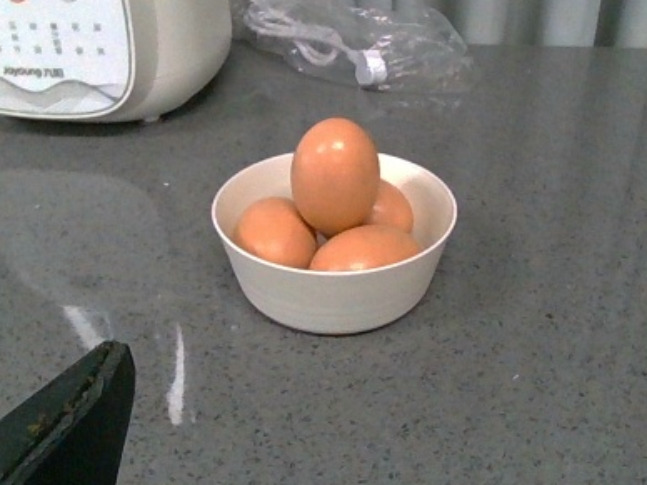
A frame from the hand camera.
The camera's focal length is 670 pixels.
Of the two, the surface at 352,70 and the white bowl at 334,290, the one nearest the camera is the white bowl at 334,290.
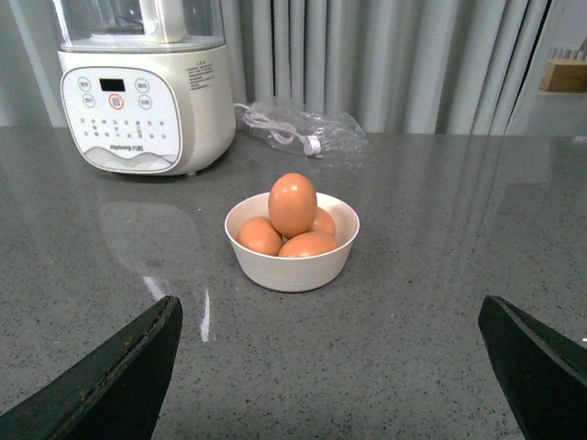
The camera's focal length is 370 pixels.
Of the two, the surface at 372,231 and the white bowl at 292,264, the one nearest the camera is the white bowl at 292,264.
